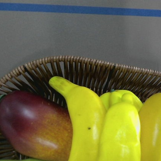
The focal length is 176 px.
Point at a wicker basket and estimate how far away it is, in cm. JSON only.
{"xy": [93, 72], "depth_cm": 21.8}
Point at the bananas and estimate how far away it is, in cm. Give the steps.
Location: (120, 140)
Endpoints: (99, 142), (140, 143)
Size in the image = sqrt((140 - 99)^2 + (143 - 142)^2) = 41 px
Real size: about 3.2 cm
Distance from the camera = focal length * real size / size in the image = 176 * 3.2 / 41 = 13.7 cm
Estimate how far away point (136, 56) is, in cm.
25.8
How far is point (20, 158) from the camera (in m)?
0.23
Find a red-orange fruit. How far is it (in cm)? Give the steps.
Location: (32, 125)
Endpoints: (25, 155), (43, 98)
Size in the image = sqrt((43 - 25)^2 + (155 - 98)^2) = 60 px
Real size: about 6.3 cm
Distance from the camera = focal length * real size / size in the image = 176 * 6.3 / 60 = 18.5 cm
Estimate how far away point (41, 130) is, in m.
0.18
